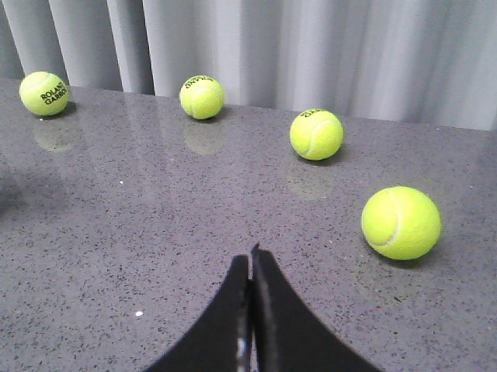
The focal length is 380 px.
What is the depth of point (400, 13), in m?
0.53
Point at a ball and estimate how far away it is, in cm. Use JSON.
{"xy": [401, 221], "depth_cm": 32.3}
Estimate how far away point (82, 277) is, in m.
0.33
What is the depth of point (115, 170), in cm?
47.7
